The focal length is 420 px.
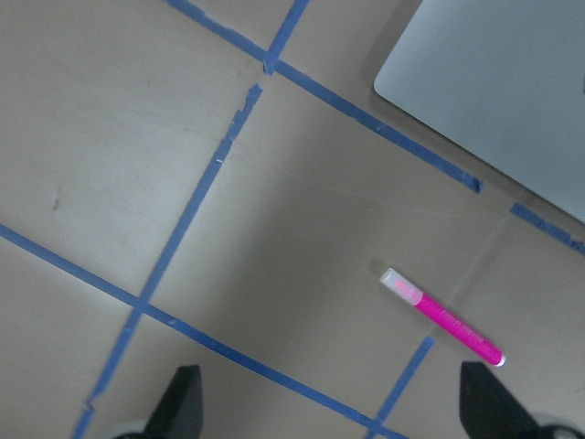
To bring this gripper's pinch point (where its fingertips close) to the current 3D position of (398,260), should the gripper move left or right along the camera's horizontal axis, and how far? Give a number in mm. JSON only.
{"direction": "right", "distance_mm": 79}

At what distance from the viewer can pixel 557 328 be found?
382 mm

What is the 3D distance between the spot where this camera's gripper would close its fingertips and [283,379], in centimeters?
24.8

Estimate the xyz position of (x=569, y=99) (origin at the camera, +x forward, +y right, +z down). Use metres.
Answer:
(0.342, 0.222, -0.099)

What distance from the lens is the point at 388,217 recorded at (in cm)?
36.6

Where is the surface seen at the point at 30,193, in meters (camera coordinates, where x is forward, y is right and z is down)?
(0.365, -0.228, -0.024)

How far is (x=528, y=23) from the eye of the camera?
1.089ft

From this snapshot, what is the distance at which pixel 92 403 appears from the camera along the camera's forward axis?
395mm

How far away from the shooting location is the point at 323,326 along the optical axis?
0.38m

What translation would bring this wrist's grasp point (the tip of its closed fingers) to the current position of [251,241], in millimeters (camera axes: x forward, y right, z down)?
(210, -50, -39)

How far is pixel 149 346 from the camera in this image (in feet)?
1.27

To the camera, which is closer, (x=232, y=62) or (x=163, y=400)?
(x=163, y=400)

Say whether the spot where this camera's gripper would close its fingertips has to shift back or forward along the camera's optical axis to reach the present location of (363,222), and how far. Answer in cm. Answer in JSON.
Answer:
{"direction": "forward", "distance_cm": 20.7}

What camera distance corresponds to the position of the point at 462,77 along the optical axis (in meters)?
0.34

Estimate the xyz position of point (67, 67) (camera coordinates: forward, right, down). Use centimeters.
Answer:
(34.8, -18.7, -12.7)

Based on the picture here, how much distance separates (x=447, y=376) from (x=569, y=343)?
11.4 cm

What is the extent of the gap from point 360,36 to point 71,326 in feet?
1.17

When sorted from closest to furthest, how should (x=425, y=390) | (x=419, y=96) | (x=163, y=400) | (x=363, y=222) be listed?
(x=163, y=400), (x=419, y=96), (x=363, y=222), (x=425, y=390)

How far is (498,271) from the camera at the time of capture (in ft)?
1.23

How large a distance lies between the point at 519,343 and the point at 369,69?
278 mm

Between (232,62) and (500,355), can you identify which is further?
(500,355)

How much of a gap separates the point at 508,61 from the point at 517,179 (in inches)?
3.74

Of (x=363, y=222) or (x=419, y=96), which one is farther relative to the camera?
(x=363, y=222)

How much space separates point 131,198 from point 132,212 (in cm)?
1.3

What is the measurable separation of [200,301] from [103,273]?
89 millimetres

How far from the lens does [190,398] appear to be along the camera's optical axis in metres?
0.13

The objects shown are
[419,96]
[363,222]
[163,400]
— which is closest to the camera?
[163,400]
